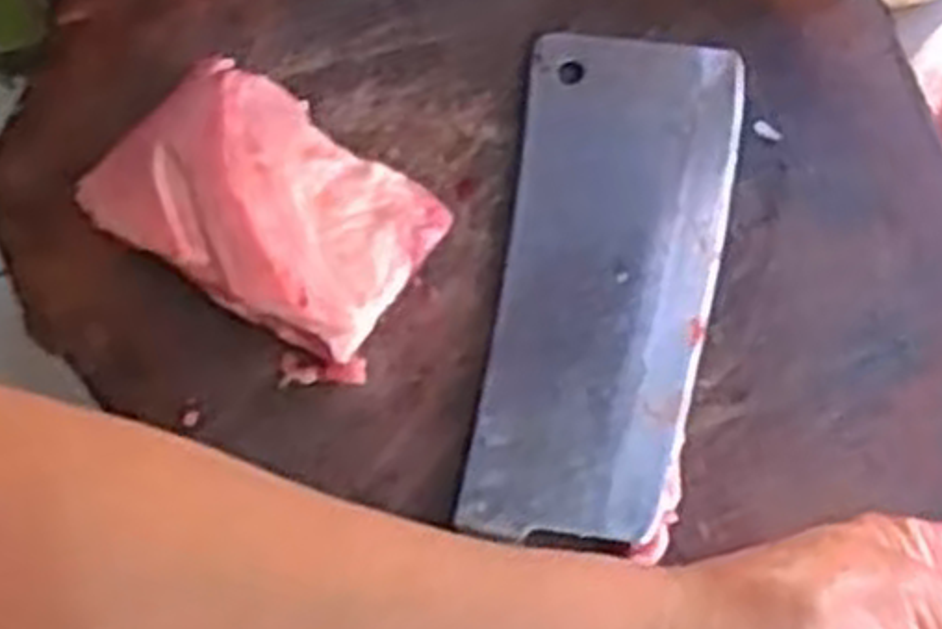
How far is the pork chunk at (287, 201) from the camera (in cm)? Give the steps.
Edge pixels: (93, 167), (364, 382)
True size ≈ 14.0 cm
Apparent size = √((364 − 93)² + (382 − 167)²) = 346 px
Focal length ≈ 1390 px
Distance = focal length × true size ÷ apparent size = 1390 × 14.0 ÷ 346 = 56.2 cm
